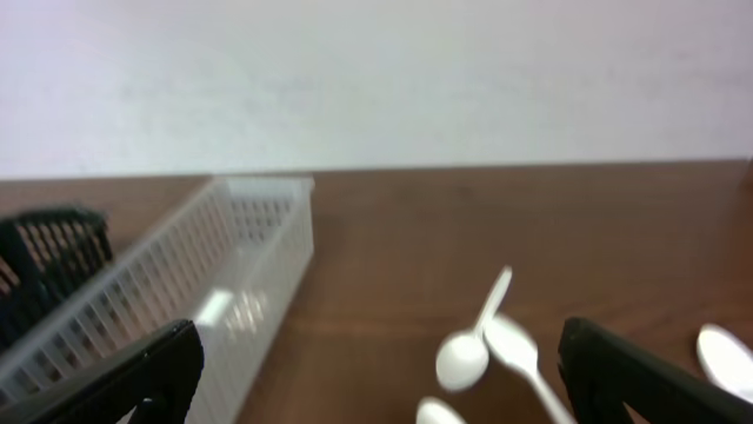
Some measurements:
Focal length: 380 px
[request] What lateral offset separates the white spoon near (725, 357) from the gripper's fingertips?
A: 10.8 inches right
B: 10.8 inches left
[reply] A
[request] In 3D, how far are the fingertips from the white basket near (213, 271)?
A: 21.5 inches
B: 31.1 inches
C: 14.9 inches
D: 10.3 inches
[reply] C
[request] How far forward until the jaws are level with the white spoon near (725, 357)?
A: 6.0 inches
B: 10.6 inches
[reply] A
[request] how much up/down does the arm need to go, in the tool frame, to face the white spoon near (725, 357) straight on
A: 6.2 inches up
B: 6.2 inches down
[reply] B
